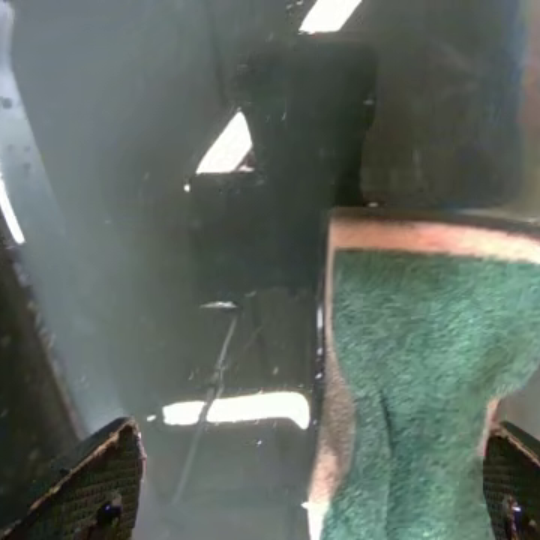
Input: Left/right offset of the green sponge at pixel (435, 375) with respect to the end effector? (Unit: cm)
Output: That's 2.8 cm to the right.
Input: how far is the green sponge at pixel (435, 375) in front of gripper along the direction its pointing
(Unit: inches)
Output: Looks like 0.7 in.
